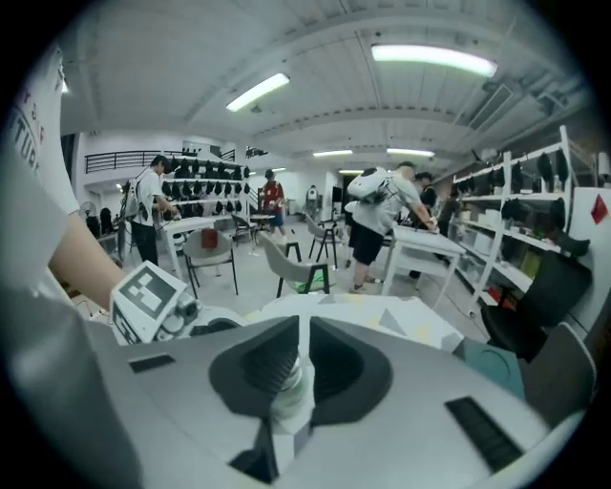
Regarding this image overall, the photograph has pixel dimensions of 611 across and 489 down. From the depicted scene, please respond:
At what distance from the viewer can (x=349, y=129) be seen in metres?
2.86

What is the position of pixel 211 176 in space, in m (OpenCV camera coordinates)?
(-1.952, -1.374, 2.385)

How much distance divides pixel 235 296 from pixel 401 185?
6.700 feet

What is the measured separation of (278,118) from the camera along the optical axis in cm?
255.1

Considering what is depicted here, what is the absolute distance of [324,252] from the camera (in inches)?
111.04

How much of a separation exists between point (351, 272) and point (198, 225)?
2147mm

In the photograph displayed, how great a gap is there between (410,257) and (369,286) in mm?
712

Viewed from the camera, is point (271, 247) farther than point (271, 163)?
No

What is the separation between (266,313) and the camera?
35.7 centimetres

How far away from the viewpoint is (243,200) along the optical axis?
10.608ft

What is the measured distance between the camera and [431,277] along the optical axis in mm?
1872

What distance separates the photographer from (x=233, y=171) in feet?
9.72

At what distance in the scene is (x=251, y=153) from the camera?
4936mm

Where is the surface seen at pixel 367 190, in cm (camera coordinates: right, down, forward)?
(54.2, -50.3, 122.9)

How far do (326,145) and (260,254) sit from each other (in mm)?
3864

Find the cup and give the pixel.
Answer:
(289, 388)

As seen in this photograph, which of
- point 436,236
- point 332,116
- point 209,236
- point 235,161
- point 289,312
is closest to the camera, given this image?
point 289,312

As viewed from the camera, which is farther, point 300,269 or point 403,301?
point 300,269
